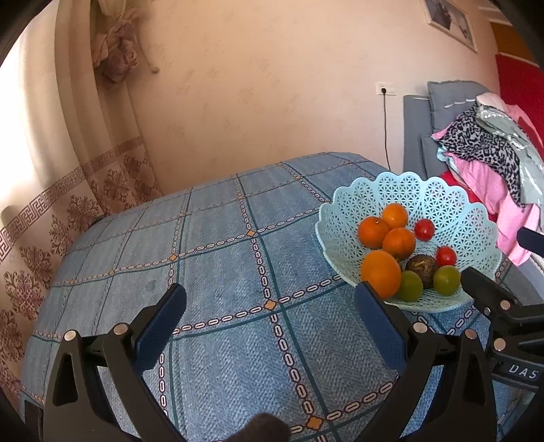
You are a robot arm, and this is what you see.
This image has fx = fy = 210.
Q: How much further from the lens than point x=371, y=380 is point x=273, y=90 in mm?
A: 839
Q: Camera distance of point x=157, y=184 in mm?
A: 1073
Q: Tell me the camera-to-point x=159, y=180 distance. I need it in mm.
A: 1082
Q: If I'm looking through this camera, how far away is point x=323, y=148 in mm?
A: 1182
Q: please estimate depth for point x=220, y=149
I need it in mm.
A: 1074
